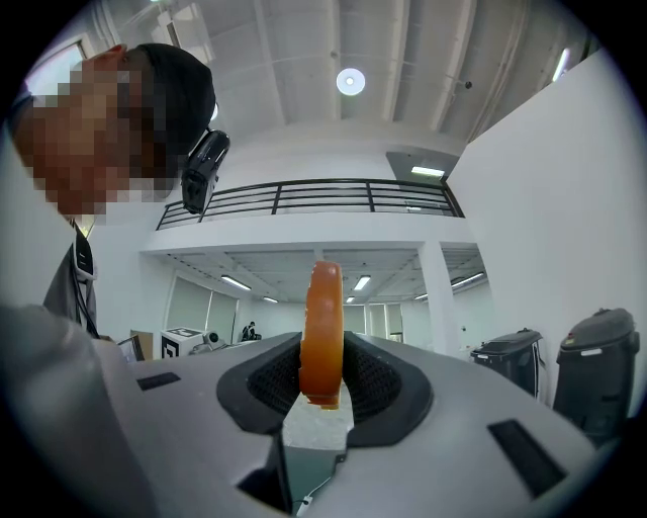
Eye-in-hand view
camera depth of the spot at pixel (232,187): 278.6 cm.
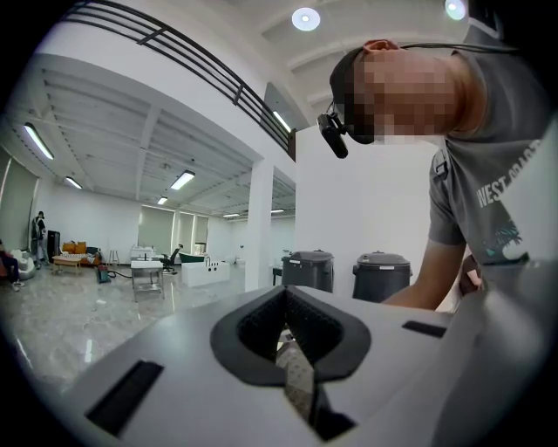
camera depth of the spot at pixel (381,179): 174.5 cm.
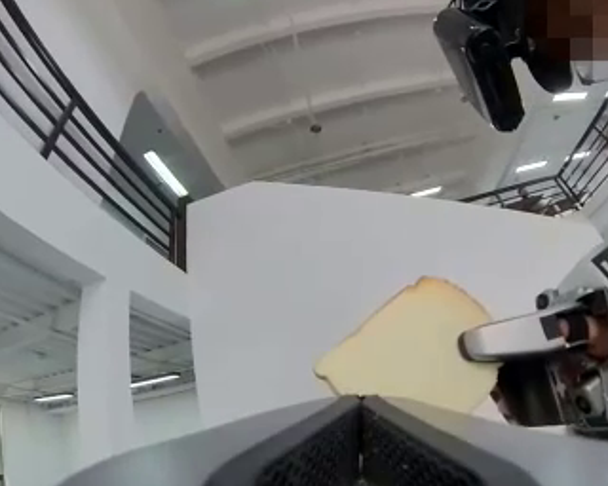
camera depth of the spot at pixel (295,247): 264.6 cm.
